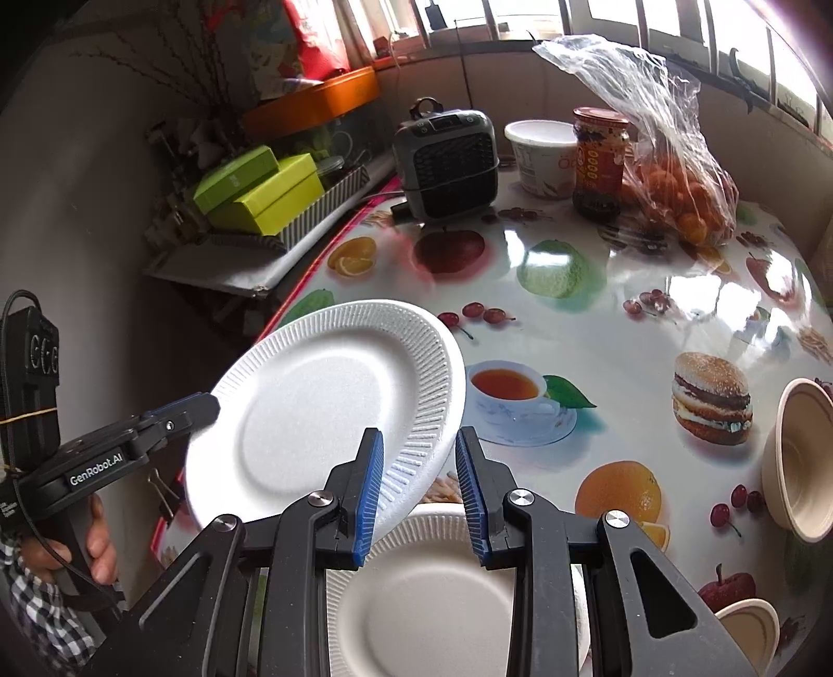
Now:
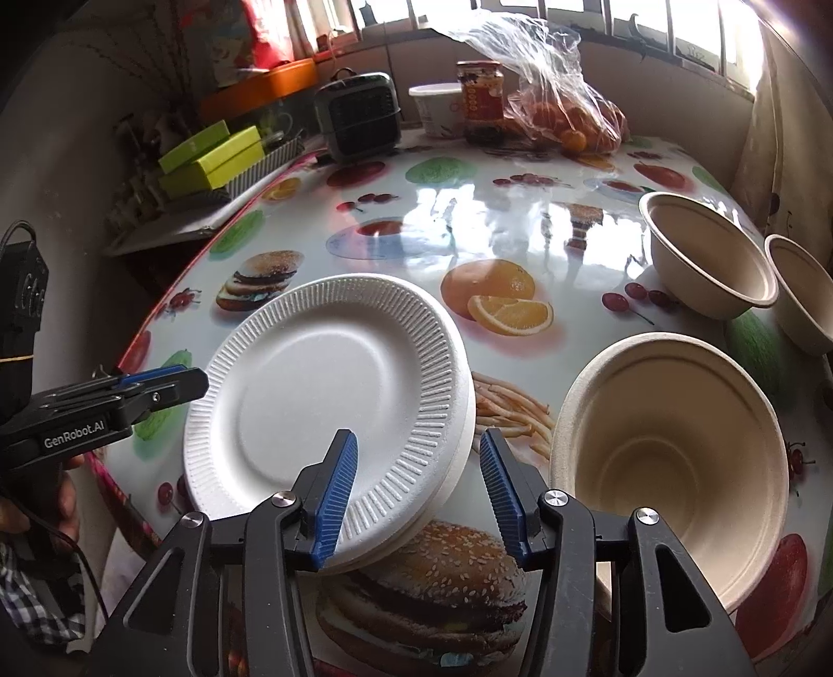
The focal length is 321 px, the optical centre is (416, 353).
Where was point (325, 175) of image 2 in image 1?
[407, 242]
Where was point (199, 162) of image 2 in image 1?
[244, 202]
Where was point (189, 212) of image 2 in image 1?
[237, 251]
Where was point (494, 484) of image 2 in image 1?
on the gripper
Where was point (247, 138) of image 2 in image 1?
[300, 169]
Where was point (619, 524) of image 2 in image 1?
on the gripper
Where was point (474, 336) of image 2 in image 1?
hidden
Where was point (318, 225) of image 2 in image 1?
hidden
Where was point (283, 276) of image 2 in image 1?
hidden
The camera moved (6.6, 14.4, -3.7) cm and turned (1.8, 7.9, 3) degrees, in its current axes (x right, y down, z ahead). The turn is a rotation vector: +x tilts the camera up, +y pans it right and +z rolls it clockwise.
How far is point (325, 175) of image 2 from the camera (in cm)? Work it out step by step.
In image 1: (407, 242)
Lens distortion: too large to triangulate
Depth by eye ≈ 40.6 cm
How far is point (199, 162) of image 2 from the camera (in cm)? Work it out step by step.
In image 1: (244, 202)
Lens distortion: too large to triangulate
Depth by eye ≈ 39.9 cm
